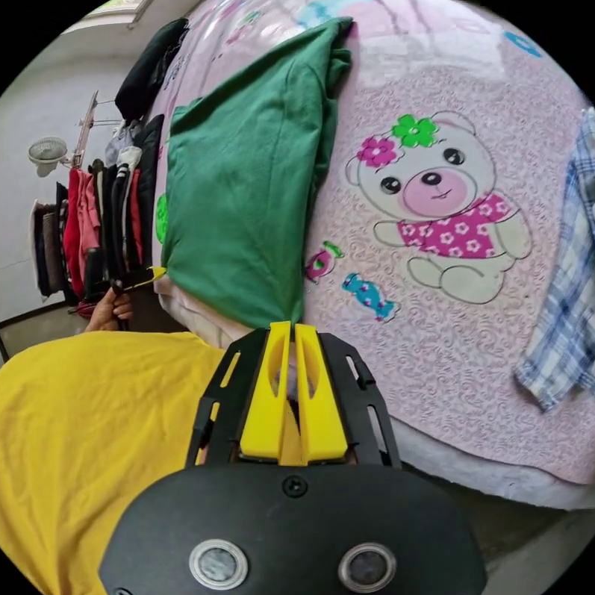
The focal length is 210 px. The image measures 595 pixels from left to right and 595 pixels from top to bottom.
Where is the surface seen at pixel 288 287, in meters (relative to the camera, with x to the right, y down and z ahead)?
(-0.009, -0.011, 0.216)

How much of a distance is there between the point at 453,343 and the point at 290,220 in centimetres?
17.9

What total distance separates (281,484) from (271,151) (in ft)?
0.86

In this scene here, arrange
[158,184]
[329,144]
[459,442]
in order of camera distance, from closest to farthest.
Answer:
[459,442] < [329,144] < [158,184]

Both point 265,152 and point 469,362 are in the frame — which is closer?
point 469,362

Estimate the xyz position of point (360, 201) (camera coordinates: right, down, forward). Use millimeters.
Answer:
(56, -86, 174)

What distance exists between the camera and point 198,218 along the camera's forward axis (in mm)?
293

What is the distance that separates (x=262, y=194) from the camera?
0.22m

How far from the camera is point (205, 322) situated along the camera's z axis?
37.4 cm

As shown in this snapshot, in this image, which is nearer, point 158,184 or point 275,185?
point 275,185

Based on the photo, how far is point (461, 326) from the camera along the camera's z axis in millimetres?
132

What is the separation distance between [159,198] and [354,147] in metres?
0.52

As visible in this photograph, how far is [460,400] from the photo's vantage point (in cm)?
13.0

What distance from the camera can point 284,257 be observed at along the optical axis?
0.21 meters

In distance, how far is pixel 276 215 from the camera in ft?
0.69

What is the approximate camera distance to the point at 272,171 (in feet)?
0.67

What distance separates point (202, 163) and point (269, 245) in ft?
0.66

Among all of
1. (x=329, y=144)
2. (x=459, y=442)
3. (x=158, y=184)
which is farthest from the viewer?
(x=158, y=184)

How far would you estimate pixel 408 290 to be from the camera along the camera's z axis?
15.8 centimetres

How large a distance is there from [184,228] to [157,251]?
0.849 ft

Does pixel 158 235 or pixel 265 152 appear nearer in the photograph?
pixel 265 152

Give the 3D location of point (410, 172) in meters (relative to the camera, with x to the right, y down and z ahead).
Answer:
(0.092, -0.104, 0.144)

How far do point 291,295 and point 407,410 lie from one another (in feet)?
0.53
